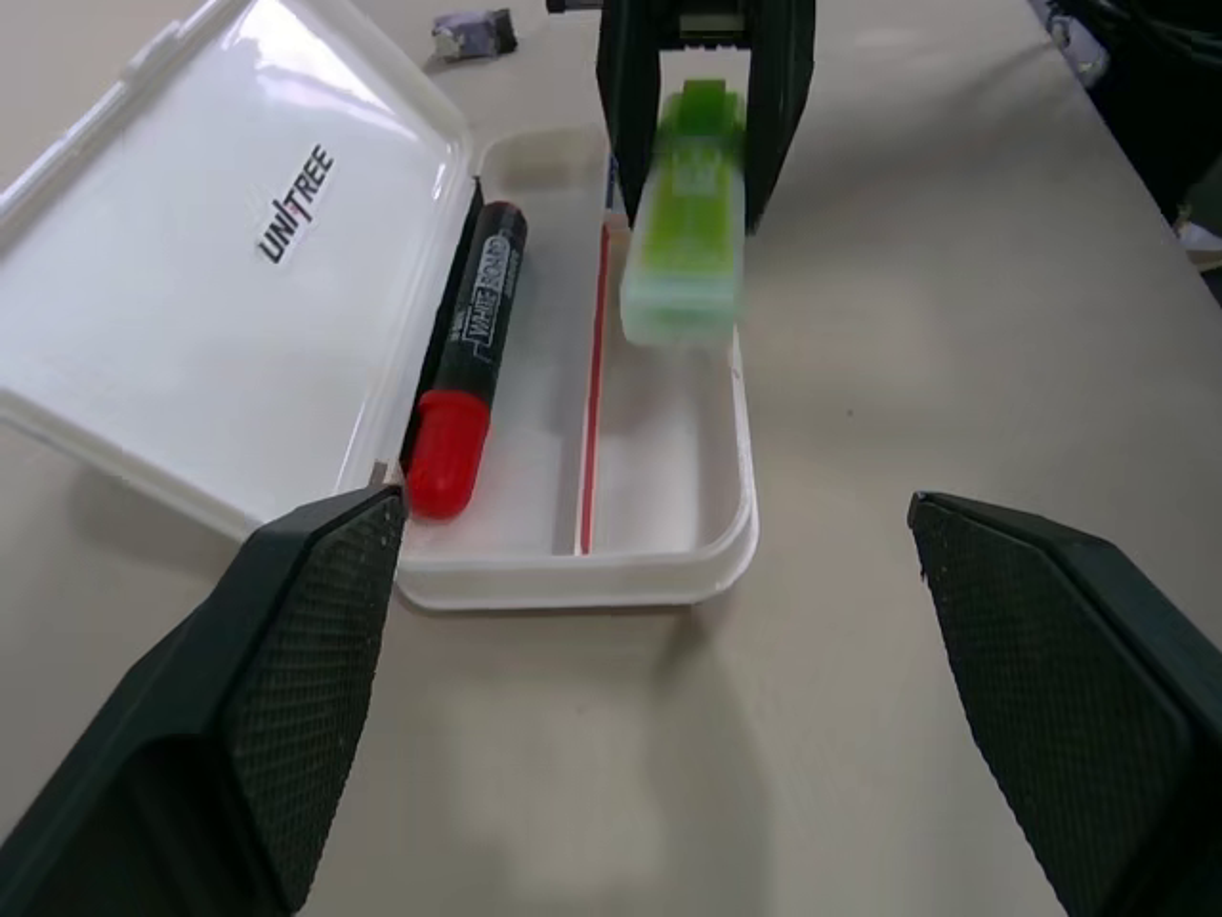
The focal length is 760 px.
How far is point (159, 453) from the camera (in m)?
0.149
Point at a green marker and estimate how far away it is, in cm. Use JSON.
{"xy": [680, 295], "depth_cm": 17.7}
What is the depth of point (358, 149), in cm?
23.5
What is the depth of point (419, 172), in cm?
25.5
